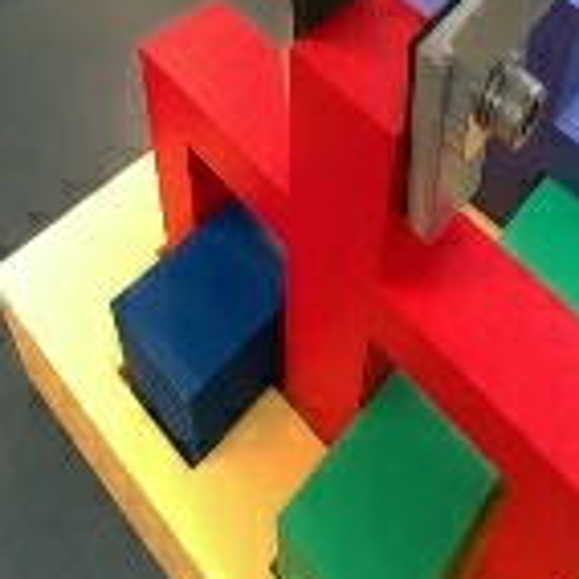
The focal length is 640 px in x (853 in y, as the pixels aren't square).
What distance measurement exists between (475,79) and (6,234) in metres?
0.273

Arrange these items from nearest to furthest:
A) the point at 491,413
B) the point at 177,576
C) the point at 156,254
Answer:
1. the point at 491,413
2. the point at 177,576
3. the point at 156,254

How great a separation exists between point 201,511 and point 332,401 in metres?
0.046

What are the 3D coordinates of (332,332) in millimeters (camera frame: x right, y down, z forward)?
(12, 9, 170)

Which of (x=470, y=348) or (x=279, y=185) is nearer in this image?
(x=470, y=348)

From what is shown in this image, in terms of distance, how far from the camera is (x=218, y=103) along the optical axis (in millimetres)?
175

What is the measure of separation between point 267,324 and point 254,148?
0.044 m

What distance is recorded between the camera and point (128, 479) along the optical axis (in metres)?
0.206

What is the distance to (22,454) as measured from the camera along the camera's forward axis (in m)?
0.262

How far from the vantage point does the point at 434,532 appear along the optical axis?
159 mm

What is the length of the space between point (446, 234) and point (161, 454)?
0.104m

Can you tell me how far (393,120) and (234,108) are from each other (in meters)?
0.064

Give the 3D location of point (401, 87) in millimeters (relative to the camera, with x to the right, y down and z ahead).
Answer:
(23, -30, 126)

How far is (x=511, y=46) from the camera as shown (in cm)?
10.3

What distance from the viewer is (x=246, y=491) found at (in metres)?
0.195

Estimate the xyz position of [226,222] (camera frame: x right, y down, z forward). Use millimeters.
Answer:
(-20, -17, 211)

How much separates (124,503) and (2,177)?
17.0 cm

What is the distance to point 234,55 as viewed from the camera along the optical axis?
18.5 centimetres

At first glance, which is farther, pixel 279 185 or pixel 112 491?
pixel 112 491

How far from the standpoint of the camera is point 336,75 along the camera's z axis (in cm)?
12.8

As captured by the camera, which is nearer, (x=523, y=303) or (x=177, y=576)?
(x=523, y=303)

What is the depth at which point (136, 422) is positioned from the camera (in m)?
0.207

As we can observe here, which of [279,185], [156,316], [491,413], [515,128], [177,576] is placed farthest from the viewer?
[177,576]
